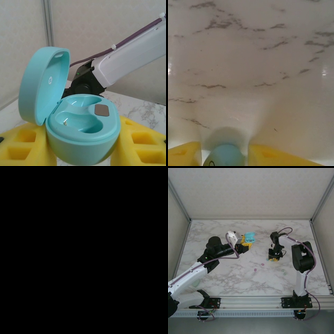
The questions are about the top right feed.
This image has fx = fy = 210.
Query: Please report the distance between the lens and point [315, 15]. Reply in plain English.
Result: 5.7 cm or so.
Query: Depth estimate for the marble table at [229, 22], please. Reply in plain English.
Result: 5.9 cm from the camera.
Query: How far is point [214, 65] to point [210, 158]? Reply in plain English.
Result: It's about 4.2 cm.
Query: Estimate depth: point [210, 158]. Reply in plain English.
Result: 8.7 cm from the camera.
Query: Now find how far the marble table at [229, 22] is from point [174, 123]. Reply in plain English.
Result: Roughly 5.1 cm in a straight line.
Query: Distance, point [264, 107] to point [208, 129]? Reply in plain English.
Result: Somewhere around 2.6 cm.
